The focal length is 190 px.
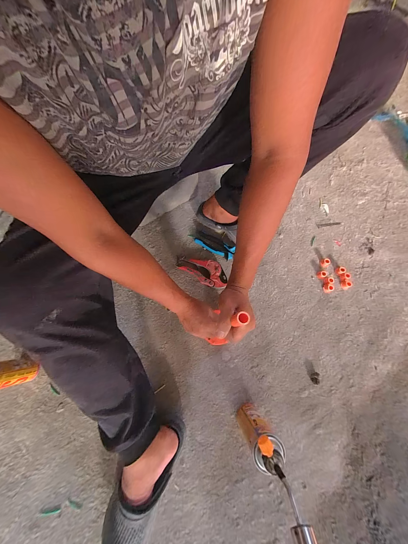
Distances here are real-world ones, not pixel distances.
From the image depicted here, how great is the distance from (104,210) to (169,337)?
0.43m

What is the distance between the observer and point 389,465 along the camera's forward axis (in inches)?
20.26

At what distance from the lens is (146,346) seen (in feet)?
1.93

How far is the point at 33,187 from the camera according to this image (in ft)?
0.64

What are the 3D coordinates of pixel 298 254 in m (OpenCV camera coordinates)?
(0.348, -0.063, 0.701)

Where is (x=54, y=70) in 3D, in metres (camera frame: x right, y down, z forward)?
(-0.127, -0.172, 0.162)

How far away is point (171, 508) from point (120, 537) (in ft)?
0.41

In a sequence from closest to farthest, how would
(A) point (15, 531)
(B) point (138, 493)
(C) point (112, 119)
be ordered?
(C) point (112, 119)
(B) point (138, 493)
(A) point (15, 531)

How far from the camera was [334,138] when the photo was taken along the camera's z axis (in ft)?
1.23

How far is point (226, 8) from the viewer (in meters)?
0.16

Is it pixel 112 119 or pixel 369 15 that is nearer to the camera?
pixel 112 119

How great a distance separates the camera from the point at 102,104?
7.35 inches

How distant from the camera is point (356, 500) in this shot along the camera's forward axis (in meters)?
0.49

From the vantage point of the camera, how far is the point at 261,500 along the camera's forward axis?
0.48 meters

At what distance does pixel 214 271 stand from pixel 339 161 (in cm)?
77.2

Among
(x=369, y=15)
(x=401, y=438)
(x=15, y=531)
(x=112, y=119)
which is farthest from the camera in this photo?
(x=401, y=438)

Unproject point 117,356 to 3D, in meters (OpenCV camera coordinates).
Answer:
(-0.185, 0.182, 0.410)

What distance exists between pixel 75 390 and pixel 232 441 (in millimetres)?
427

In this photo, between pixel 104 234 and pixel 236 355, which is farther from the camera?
pixel 236 355

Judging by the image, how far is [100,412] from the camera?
0.39 meters

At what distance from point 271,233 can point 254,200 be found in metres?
0.06

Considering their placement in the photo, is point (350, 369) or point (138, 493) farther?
point (350, 369)

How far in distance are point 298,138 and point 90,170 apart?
0.30 metres
